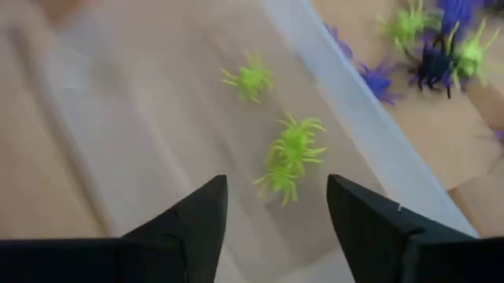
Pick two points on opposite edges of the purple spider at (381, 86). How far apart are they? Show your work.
Physical span ≈ 2.2 cm
Endpoints: (378, 65), (384, 102)
Span in pixels = √((384 − 378)² + (102 − 65)²) = 37 px
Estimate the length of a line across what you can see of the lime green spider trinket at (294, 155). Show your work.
Physical span ≈ 4.9 cm
Endpoints: (281, 190), (309, 118)
Span in pixels = √((309 − 281)² + (190 − 118)²) = 77 px
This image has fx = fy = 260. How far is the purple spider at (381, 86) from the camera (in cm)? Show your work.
Distance from the camera = focal length × physical span / span in pixels = 260 × 2.2 / 37 = 15.5 cm
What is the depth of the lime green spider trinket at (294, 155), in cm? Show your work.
Distance from the camera = focal length × physical span / span in pixels = 260 × 4.9 / 77 = 16.5 cm
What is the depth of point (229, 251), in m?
0.173
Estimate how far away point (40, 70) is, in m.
0.217
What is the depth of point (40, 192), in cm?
21.6
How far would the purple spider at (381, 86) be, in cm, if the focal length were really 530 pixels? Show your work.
Distance from the camera = focal length × physical span / span in pixels = 530 × 2.2 / 37 = 31.5 cm
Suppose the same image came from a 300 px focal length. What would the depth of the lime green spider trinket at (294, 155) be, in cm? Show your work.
Distance from the camera = focal length × physical span / span in pixels = 300 × 4.9 / 77 = 19.1 cm
